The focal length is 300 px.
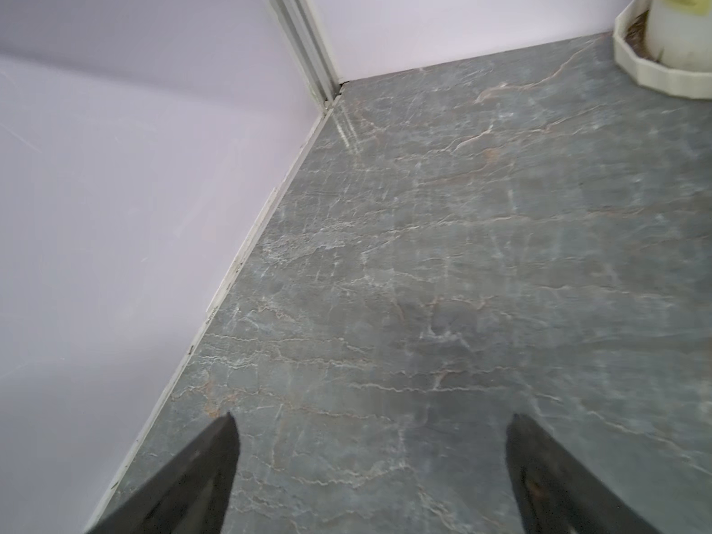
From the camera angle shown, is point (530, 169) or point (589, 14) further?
point (589, 14)

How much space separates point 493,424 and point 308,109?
1.496ft

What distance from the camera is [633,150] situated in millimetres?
216

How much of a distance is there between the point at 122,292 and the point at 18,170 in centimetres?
10.9

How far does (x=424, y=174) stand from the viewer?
287 mm

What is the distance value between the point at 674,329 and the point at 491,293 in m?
0.092

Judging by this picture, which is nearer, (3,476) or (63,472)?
(3,476)

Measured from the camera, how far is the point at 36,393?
23.5cm

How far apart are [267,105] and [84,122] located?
207 millimetres

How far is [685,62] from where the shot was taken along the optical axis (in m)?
0.219

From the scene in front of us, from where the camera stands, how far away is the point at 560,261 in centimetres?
19.8

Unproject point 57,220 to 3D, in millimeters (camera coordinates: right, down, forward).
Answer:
(-235, -34, 247)

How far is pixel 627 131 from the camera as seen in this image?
0.226 metres

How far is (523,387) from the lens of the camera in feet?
0.563

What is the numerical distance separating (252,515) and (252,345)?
0.111 meters

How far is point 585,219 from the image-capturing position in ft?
0.673

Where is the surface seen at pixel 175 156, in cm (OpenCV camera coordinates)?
(-18.7, -10.8, 32.2)

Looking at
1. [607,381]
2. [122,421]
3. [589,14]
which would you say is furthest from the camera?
[589,14]

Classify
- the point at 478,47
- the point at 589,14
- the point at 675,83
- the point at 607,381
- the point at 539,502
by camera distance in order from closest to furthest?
the point at 539,502
the point at 607,381
the point at 675,83
the point at 589,14
the point at 478,47

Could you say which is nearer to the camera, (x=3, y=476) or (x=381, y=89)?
(x=3, y=476)

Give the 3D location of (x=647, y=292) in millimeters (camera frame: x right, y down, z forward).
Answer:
(167, 13, 170)

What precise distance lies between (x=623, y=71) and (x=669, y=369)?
24.5 cm

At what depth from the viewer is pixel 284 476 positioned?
0.655ft
